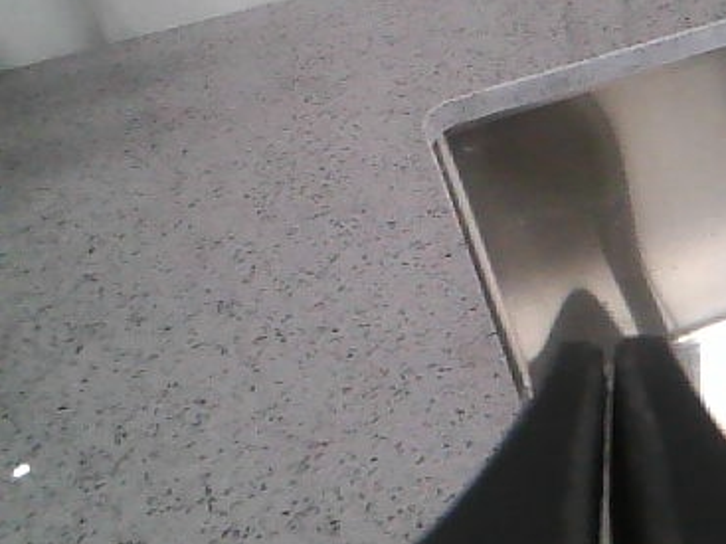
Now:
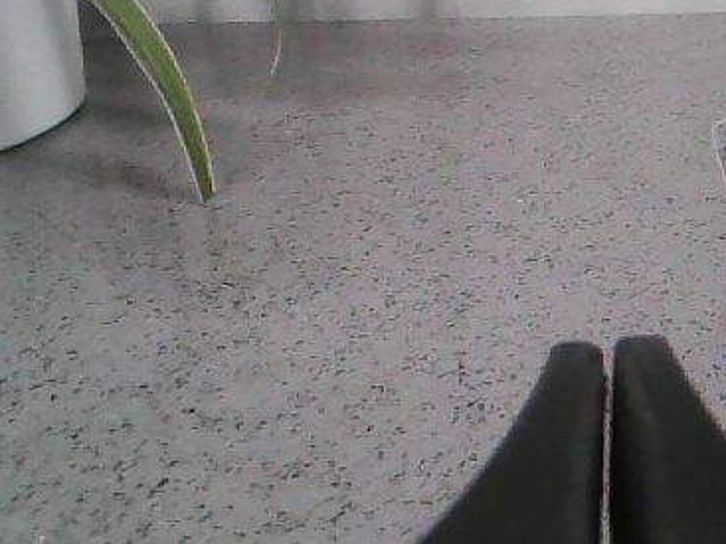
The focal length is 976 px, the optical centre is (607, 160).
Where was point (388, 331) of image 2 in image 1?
[124, 472]
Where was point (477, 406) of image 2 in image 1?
[232, 533]
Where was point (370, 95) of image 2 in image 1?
[51, 169]
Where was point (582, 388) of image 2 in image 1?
on the gripper
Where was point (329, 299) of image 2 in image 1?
[53, 451]
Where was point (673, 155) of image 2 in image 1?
[389, 165]
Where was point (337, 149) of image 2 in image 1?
[26, 252]
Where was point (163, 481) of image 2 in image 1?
out of view
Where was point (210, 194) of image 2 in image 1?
out of view
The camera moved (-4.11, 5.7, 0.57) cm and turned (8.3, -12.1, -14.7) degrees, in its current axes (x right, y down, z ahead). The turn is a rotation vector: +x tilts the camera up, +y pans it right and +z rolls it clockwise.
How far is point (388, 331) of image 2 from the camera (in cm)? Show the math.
Same point in image 1: (124, 472)
Lens distortion: small
Corrected for the turn = (124, 472) rotated by (-8.3, 12.1, 14.7) degrees = (265, 495)
Parallax in y = 495 - 331 = 164 px
Pixels from centre = 495 - 160 = 335 px
Depth = (focal length * move down - pixels from centre * move ahead) / parallax = (976 * 5.7 - 335 * 0.57) / 164 = (5563.2 - 190.95) / 164 = 5372.25 / 164 = 32.8 cm
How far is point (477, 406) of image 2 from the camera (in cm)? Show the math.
Same point in image 1: (232, 533)
Lens distortion: small
Corrected for the turn = (232, 533) rotated by (-8.3, 12.1, 14.7) degrees = (340, 589)
Parallax in y = 589 - 406 = 183 px
Pixels from centre = 589 - 160 = 429 px
Depth = (focal length * move down - pixels from centre * move ahead) / parallax = (976 * 5.7 - 429 * 0.57) / 183 = (5563.2 - 244.53) / 183 = 5318.67 / 183 = 29.1 cm
